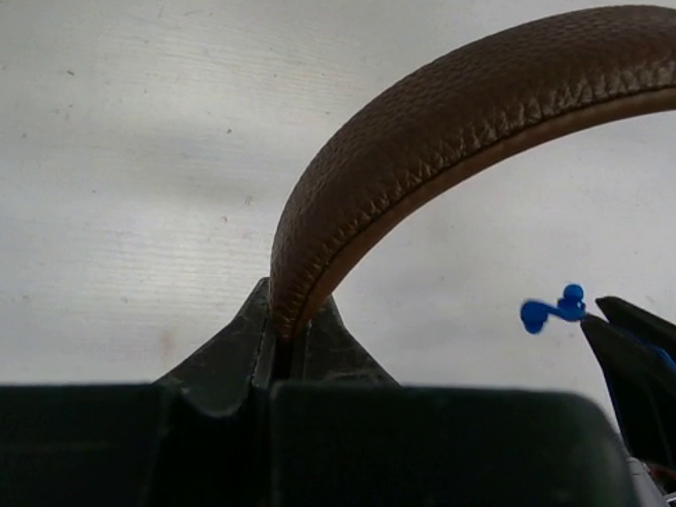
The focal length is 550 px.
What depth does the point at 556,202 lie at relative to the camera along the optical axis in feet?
1.52

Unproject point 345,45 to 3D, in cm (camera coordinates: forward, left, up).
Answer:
(35.4, -0.5, 13.8)

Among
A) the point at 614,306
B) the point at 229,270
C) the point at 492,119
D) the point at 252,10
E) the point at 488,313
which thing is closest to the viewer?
the point at 492,119

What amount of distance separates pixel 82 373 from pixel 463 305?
286 millimetres

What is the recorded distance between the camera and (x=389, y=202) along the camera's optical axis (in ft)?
0.29

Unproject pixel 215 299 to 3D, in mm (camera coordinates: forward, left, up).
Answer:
(358, 81, -30)

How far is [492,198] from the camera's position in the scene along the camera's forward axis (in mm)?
434

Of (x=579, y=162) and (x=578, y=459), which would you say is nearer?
(x=578, y=459)

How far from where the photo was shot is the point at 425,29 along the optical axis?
0.38 meters

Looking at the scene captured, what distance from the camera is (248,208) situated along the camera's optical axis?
353 mm

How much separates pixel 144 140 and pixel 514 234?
0.30 meters

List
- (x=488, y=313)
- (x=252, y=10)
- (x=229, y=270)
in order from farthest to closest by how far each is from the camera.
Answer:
(x=488, y=313)
(x=229, y=270)
(x=252, y=10)

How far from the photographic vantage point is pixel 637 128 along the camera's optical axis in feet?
1.59

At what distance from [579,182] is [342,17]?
0.834 feet

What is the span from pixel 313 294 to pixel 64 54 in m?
0.27

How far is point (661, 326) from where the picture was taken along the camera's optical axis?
0.906 feet

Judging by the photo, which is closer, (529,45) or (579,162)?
(529,45)

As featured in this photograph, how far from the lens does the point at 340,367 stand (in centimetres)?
8.7

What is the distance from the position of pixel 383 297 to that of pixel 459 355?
0.10 meters

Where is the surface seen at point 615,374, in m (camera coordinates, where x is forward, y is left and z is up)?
(0.288, -0.144, -0.063)

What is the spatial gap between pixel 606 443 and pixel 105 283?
333mm

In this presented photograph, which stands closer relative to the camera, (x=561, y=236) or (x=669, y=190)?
(x=561, y=236)

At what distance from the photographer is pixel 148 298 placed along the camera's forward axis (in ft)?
1.11
